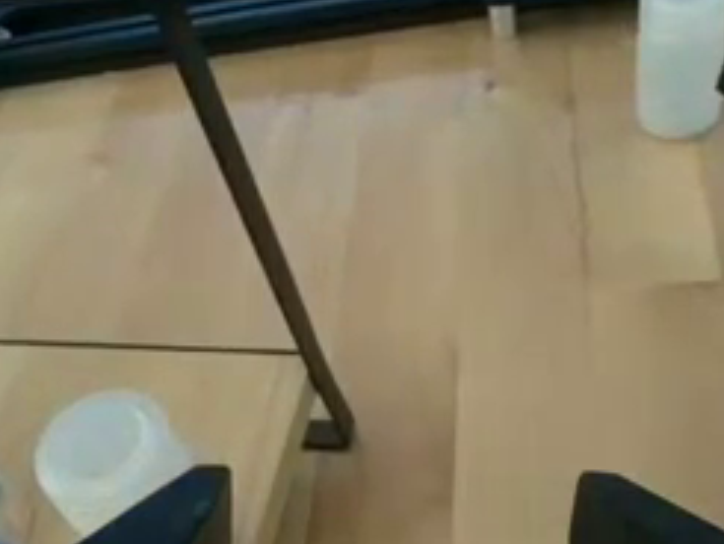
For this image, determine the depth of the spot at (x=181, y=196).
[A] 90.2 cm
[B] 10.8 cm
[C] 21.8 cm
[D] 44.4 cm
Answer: [D] 44.4 cm
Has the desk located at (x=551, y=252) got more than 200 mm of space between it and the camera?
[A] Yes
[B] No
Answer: [A] Yes
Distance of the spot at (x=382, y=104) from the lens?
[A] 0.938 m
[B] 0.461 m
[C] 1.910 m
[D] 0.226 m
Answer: [B] 0.461 m
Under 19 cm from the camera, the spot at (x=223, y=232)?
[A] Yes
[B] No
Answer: [B] No
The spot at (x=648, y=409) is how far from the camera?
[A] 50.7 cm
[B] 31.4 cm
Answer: [B] 31.4 cm
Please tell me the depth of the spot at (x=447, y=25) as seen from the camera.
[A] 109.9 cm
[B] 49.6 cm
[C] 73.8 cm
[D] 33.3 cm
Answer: [B] 49.6 cm
